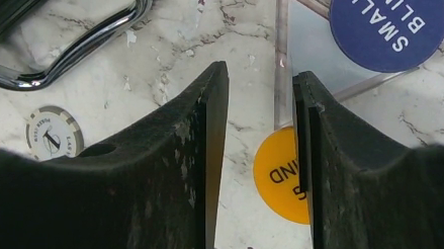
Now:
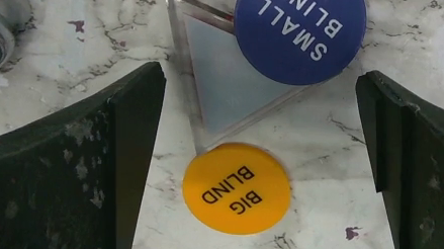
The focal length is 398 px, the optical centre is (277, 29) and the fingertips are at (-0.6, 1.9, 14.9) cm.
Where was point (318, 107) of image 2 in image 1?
[392, 104]
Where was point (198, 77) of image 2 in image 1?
[289, 56]
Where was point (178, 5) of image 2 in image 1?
out of view
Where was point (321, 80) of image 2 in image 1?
[398, 71]
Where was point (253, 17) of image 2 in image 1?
[346, 5]
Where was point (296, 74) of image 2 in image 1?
[377, 61]
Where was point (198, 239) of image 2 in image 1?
[257, 220]
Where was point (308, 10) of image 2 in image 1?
[396, 5]
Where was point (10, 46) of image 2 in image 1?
[147, 7]
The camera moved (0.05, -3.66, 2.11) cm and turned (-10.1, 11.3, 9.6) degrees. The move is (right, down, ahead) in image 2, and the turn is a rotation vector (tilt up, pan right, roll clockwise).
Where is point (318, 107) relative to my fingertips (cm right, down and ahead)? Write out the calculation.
In image 1: (392, 104)
Lens distortion: small
With the camera's turn undone = (392, 104) rotated by (10.1, -11.3, -9.6) degrees = (314, 19)
Shift in y = 19 - 107 = -88 px
Pixels from centre = 19 - 29 = -10 px
Depth = (focal length * move down - pixels from centre * move ahead) / shift = (398 * (-3.66) - (-10) * 2.11) / (-88) = (-1456.68 - (-21.1)) / (-88) = -1435.58 / (-88) = 16.3 cm
Right of the camera = (x - centre x) * depth / focal length = (318 - 277) * 16.3 / 398 = 1.7 cm
Down from the camera = (y - centre y) * depth / focal length = (107 - 29) * 16.3 / 398 = 3.2 cm
From the fingertips = (right, down, depth) - fingertips = (1.7, 3.2, 16.3) - (-0.6, 1.9, 14.9) = (2.3, 1.3, 1.4) cm
Is that point where the fingertips would close? no
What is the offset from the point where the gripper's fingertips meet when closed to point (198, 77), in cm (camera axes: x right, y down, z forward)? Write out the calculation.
In image 1: (289, 56)
Lens distortion: small
With the camera's turn undone = (289, 56) rotated by (10.1, -11.3, -9.6) degrees = (208, -10)
Shift in y = -10 - 77 = -87 px
Pixels from centre = -10 - 29 = -39 px
Depth = (focal length * move down - pixels from centre * move ahead) / shift = (398 * (-3.66) - (-39) * 2.11) / (-87) = (-1456.68 - (-82.29)) / (-87) = -1374.39 / (-87) = 15.8 cm
Right of the camera = (x - centre x) * depth / focal length = (198 - 277) * 15.8 / 398 = -3.1 cm
Down from the camera = (y - centre y) * depth / focal length = (77 - 29) * 15.8 / 398 = 1.9 cm
From the fingertips = (right, down, depth) - fingertips = (-3.1, 1.9, 15.8) - (-0.6, 1.9, 14.9) = (-2.5, 0.0, 0.9) cm
Is that point where the fingertips would close? maybe
